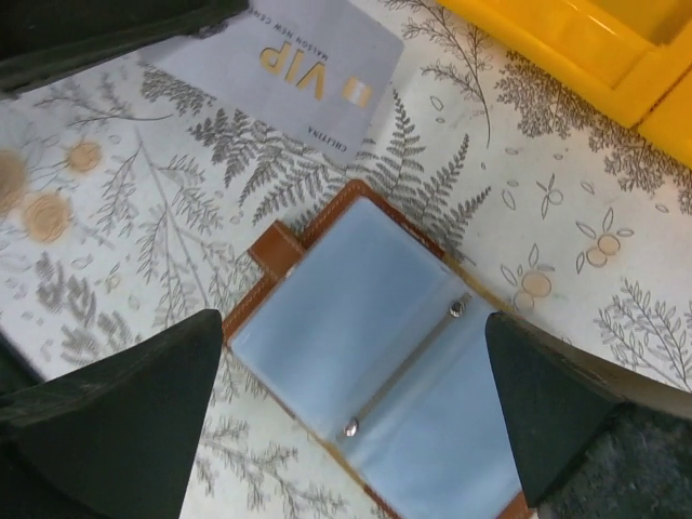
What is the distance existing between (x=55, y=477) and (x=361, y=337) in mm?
146

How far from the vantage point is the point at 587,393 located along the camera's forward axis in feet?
0.276

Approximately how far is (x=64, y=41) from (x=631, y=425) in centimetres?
15.8

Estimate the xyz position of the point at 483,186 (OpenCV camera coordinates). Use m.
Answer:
(0.065, -0.035, 0.221)

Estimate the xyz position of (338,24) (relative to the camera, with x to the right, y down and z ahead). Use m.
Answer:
(-0.003, -0.087, 0.173)

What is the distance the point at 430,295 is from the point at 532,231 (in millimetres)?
57

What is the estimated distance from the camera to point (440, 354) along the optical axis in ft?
0.673

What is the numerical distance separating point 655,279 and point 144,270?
0.246m

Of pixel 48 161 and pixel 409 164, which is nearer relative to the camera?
pixel 409 164

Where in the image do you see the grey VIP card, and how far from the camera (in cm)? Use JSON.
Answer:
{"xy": [282, 65], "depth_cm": 16.8}

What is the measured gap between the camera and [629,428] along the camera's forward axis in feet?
0.233

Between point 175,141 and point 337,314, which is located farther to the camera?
point 175,141

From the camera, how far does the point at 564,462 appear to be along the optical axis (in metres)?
0.093

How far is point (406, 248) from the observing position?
20.9cm

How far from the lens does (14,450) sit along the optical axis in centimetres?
6.1

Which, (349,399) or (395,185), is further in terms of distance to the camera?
(395,185)

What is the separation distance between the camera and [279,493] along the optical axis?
21.7cm

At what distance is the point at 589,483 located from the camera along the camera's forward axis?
8.3cm
